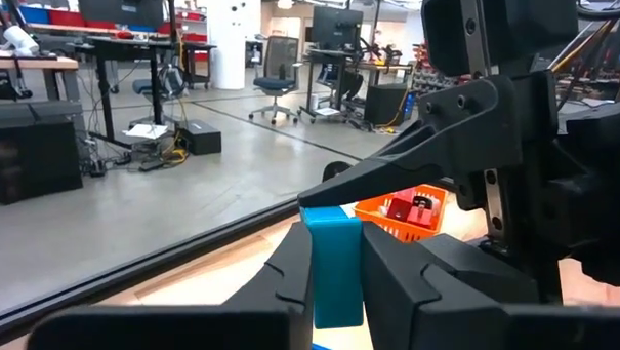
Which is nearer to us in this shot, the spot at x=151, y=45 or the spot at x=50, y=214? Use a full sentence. Of the spot at x=151, y=45 and the spot at x=50, y=214, the lower depth value goes to the spot at x=50, y=214.
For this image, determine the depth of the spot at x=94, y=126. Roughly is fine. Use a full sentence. In camera coordinates, the spot at x=94, y=126 has a depth of 3.1 m.
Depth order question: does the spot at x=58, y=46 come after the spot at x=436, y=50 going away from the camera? yes
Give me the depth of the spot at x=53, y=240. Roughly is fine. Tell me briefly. The spot at x=53, y=240 is at a depth of 1.8 m.
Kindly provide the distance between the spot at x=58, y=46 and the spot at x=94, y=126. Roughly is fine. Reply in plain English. Straight-line distance, the spot at x=58, y=46 to the spot at x=94, y=126: 0.8 m.
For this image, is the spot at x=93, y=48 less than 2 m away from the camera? no
